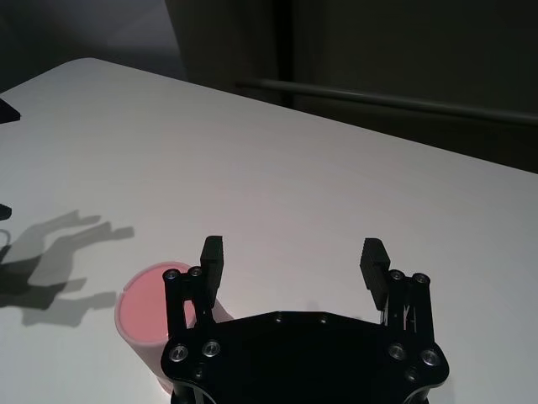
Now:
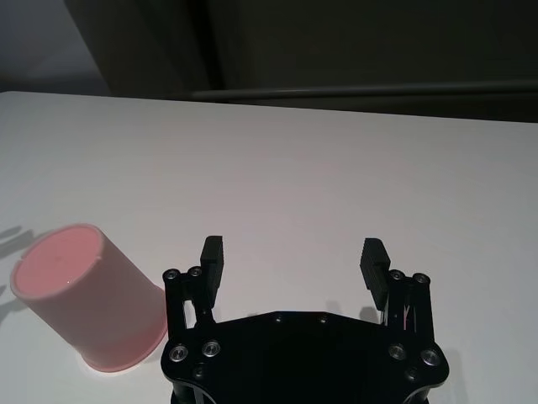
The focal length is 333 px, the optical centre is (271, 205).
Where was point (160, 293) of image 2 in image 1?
hidden
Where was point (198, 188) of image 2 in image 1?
[276, 210]
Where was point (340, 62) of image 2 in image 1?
[421, 70]
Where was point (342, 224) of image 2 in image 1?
hidden
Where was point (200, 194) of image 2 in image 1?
[278, 218]
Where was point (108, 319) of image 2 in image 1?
hidden
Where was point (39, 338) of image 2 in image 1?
[117, 345]
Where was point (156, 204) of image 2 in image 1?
[232, 219]
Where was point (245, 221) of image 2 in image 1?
[323, 261]
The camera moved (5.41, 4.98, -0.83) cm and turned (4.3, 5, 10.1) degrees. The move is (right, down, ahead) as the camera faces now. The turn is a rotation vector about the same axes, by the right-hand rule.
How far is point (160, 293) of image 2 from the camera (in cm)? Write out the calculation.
In image 1: hidden, so can't triangulate
Estimated depth ~ 24.5 cm
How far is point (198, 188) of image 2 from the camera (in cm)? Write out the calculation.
In image 1: (276, 210)
Lens distortion: small
Corrected for the turn = (276, 210) rotated by (-4.3, -5, -10.1) degrees = (250, 237)
Shift in x = 250 - 198 = 52 px
Pixels from centre = 250 - 271 = -21 px
Depth = (focal length * move right - pixels from centre * move ahead) / shift = (333 * 5.41 - (-21) * (-0.83)) / 52 = (1801.53 - 17.43) / 52 = 1784.1 / 52 = 34.3 cm
